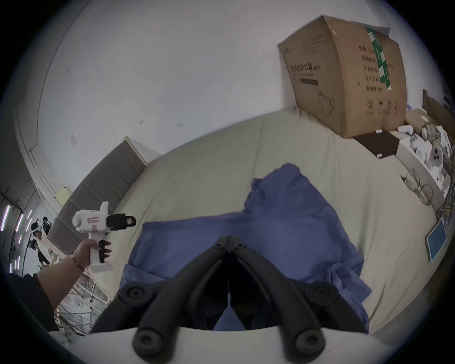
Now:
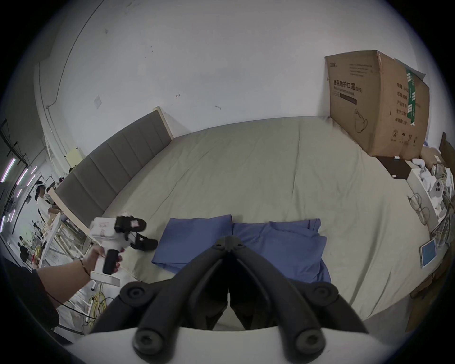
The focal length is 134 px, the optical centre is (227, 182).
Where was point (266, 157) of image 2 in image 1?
[223, 170]
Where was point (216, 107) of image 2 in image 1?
[178, 125]
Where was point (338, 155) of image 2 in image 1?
[305, 149]
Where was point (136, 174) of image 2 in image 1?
[116, 208]
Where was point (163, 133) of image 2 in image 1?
[135, 161]
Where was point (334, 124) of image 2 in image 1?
[301, 113]
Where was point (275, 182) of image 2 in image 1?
[228, 200]
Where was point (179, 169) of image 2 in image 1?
[147, 198]
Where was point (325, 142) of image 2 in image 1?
[289, 136]
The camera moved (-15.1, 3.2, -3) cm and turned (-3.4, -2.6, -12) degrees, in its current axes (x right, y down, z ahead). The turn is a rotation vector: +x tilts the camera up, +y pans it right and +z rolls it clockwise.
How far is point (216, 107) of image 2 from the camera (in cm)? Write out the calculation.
Same point in image 1: (178, 125)
Lens distortion: too large to triangulate
Estimated depth ≈ 103.4 cm
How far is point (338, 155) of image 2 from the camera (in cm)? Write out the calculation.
Same point in image 1: (305, 149)
Lens distortion: too large to triangulate
Estimated depth ≈ 44.8 cm
